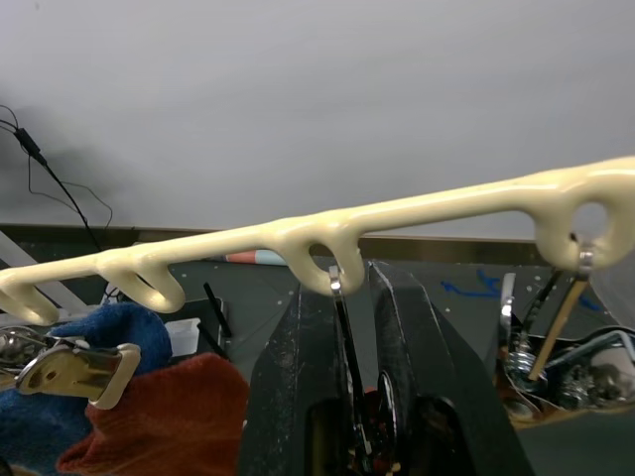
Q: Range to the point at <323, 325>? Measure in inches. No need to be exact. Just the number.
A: 3
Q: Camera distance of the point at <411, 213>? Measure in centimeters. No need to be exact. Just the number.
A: 7
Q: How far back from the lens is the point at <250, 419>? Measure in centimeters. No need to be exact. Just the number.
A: 6
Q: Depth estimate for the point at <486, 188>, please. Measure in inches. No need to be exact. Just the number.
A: 3
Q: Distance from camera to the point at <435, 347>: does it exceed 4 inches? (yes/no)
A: No.
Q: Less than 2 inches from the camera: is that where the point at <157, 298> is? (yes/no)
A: No.
